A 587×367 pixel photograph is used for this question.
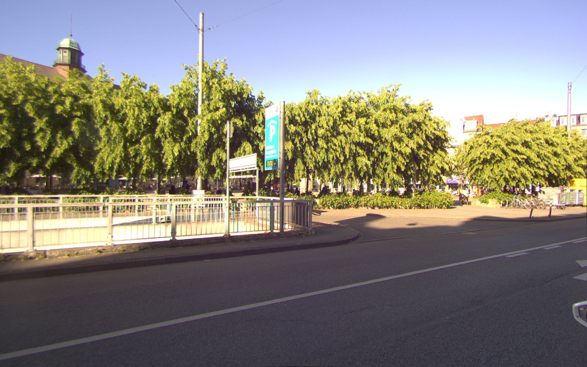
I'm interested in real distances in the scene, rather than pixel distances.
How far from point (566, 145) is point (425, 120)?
1735cm

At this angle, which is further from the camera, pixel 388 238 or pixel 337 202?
pixel 337 202

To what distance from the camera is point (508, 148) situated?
2364cm

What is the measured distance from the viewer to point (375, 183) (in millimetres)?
19833

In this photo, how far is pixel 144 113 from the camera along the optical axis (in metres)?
15.9

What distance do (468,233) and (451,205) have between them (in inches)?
508

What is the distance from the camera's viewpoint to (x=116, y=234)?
10115mm

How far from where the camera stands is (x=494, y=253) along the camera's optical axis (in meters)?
7.05

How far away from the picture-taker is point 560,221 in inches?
560

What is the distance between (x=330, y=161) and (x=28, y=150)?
15.8 meters

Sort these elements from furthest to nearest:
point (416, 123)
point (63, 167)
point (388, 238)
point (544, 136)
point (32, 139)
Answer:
point (544, 136)
point (416, 123)
point (63, 167)
point (32, 139)
point (388, 238)

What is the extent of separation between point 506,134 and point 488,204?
5.29 m

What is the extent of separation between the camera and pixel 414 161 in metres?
21.9

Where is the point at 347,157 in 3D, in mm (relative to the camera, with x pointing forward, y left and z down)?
(19372, -3318, -1741)

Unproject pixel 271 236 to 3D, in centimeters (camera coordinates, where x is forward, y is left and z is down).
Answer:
(873, 69, 142)

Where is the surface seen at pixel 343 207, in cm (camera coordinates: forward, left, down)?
(1859, -297, 131)

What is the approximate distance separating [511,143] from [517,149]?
746mm

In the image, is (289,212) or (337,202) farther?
(337,202)

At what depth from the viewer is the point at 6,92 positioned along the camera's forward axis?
14.0m

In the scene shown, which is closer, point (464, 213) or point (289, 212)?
point (289, 212)

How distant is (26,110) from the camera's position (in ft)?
46.6

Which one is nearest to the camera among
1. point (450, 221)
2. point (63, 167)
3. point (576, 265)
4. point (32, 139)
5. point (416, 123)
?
point (576, 265)

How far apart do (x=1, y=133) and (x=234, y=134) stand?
1059 cm
